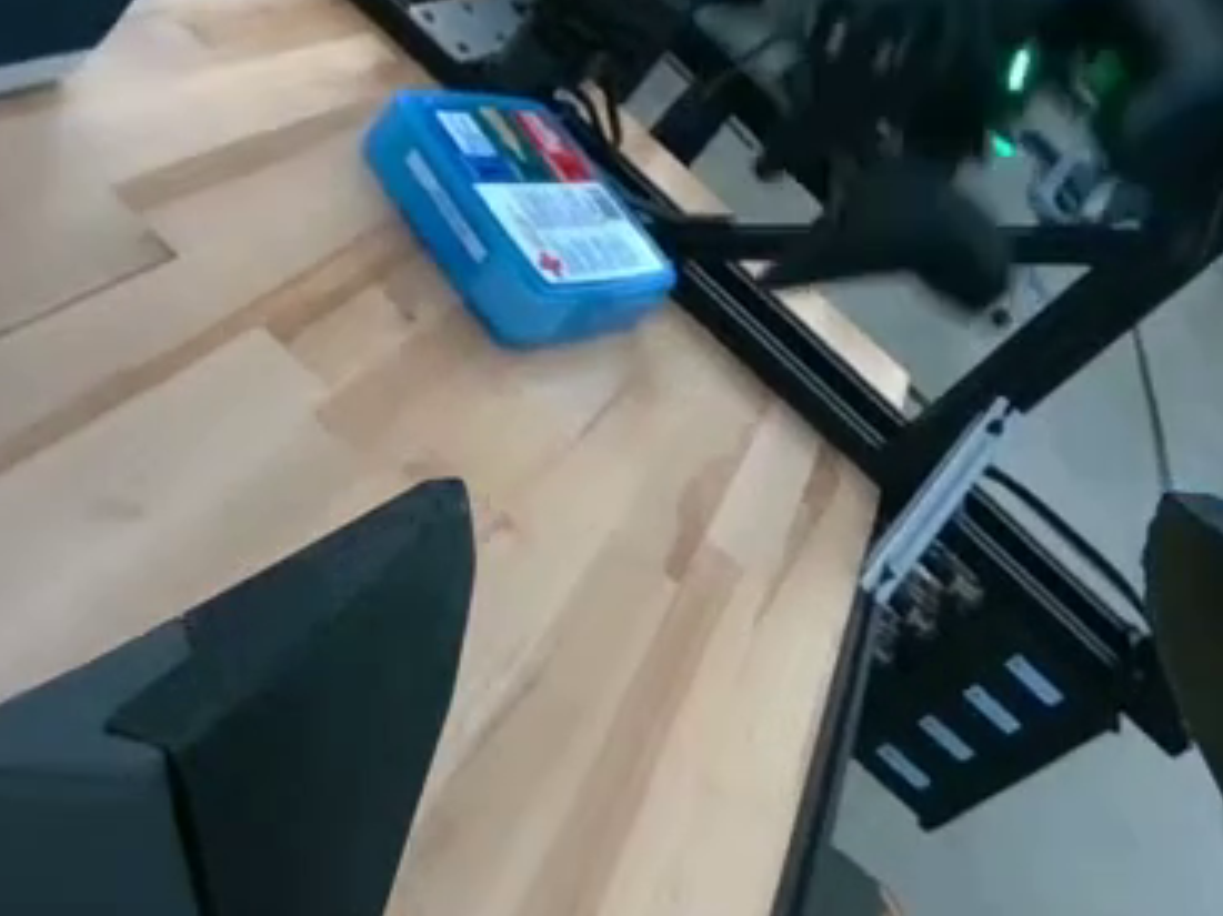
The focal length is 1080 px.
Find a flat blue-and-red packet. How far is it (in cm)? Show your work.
Position in the image: (521, 218)
Endpoints: (413, 90), (611, 332)
Span in the image = √((611 - 413)² + (332 - 90)²) = 313 px
Physical span ≈ 17.6 cm
Depth = focal length × physical span / span in the image = 1080 × 17.6 / 313 = 60.7 cm
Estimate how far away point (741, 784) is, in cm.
48.6
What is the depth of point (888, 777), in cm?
82.4
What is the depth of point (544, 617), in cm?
47.4
